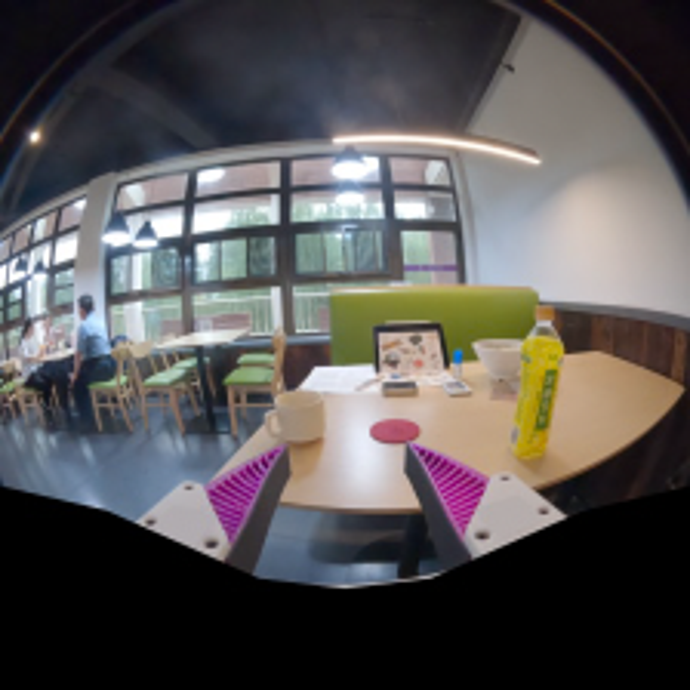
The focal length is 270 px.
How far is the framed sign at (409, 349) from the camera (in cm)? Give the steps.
True size: about 25.2 cm
Endpoints: (374, 349), (445, 349)
Apparent size = 445 - 374 = 71 px
Depth = focal length * true size / apparent size = 270 * 25.2 / 71 = 95.8 cm
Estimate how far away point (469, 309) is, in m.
1.459
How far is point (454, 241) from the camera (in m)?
3.236
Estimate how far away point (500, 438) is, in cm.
39.7
